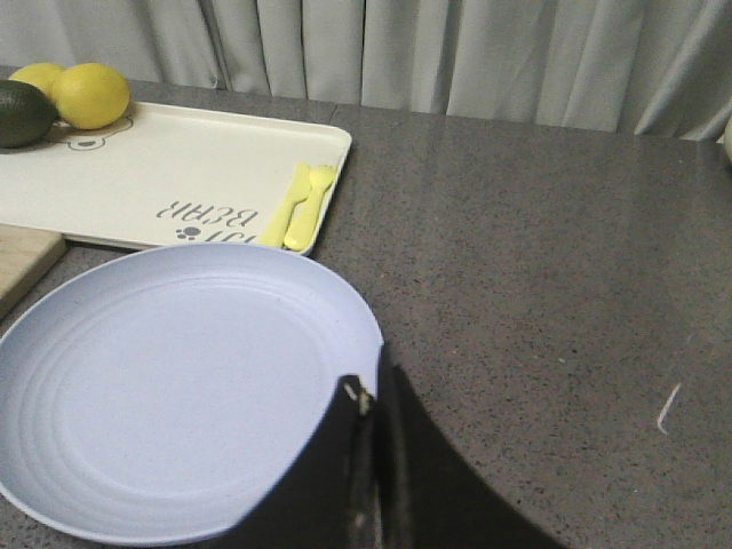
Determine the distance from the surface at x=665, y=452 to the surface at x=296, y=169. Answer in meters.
0.399 m
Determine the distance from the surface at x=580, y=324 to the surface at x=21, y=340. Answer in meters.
0.377 m
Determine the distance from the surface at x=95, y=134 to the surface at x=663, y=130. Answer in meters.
0.678 m
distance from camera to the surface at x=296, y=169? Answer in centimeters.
57.4 cm
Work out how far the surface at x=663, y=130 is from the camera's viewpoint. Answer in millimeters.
719 mm
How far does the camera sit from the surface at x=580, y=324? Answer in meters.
0.422 m
